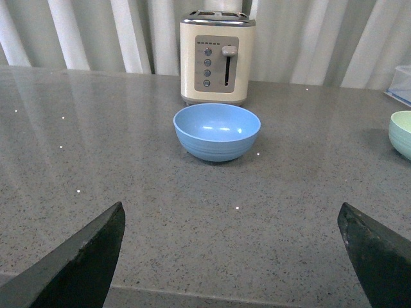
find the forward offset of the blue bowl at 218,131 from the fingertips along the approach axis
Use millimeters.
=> 352
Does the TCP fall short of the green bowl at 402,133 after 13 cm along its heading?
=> yes
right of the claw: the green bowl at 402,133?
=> yes
